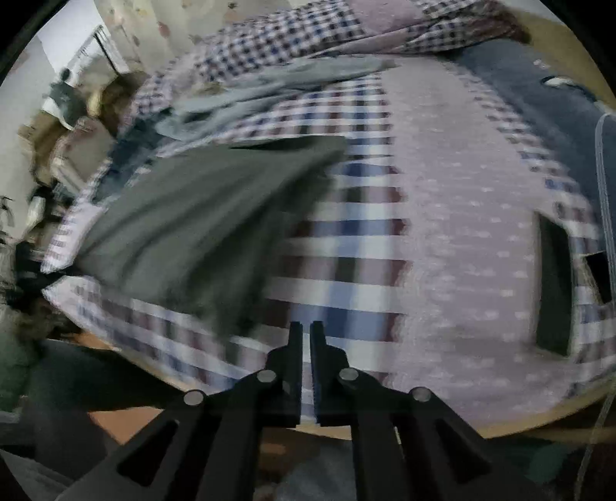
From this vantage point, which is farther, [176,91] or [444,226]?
[176,91]

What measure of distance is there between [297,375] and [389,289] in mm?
140

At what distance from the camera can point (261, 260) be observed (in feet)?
0.781

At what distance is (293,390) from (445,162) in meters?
0.334

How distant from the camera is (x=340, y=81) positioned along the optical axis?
45.0cm

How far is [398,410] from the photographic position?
0.061 m

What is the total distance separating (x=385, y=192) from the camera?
0.249m

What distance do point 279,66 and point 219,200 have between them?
1.893ft

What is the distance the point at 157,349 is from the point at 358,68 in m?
0.756

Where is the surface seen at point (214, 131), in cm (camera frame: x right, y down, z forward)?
(-21.0, -32.2, 46.5)

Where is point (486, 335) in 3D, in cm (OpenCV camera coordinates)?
(16.2, 6.0, 15.8)

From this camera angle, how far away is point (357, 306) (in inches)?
7.82

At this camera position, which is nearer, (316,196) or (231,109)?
(316,196)

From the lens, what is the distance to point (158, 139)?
0.544m

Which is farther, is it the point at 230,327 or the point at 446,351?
the point at 230,327

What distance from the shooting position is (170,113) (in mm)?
544

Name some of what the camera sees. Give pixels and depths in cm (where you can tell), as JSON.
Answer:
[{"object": "garment", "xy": [200, 216], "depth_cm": 27.0}, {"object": "dark phone", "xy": [554, 284]}]

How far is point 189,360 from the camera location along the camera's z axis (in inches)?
9.98
